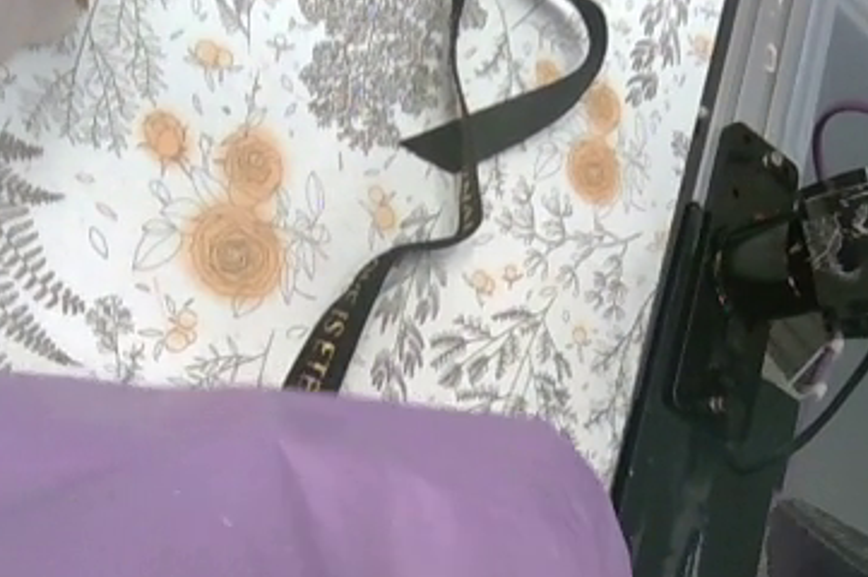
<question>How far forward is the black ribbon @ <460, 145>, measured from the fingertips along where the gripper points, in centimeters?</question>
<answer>around 32.8 cm</answer>
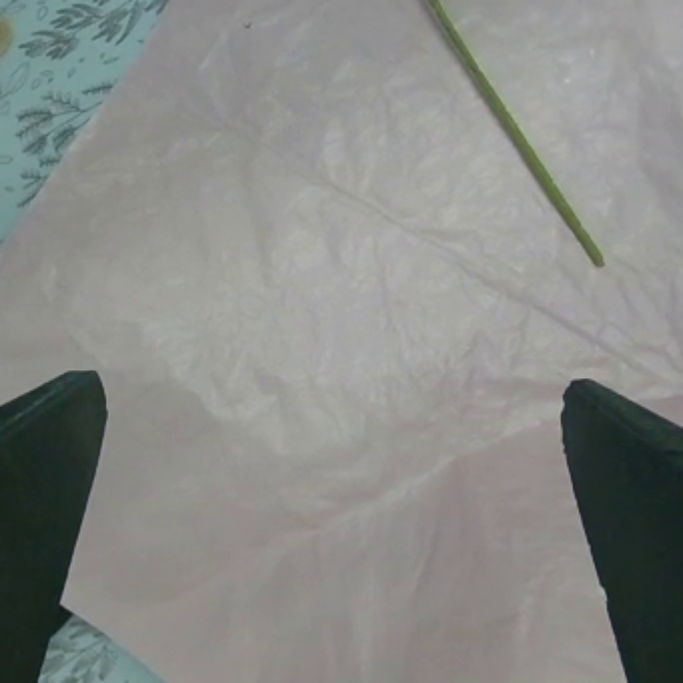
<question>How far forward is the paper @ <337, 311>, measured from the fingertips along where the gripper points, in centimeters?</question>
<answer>around 18.6 cm</answer>
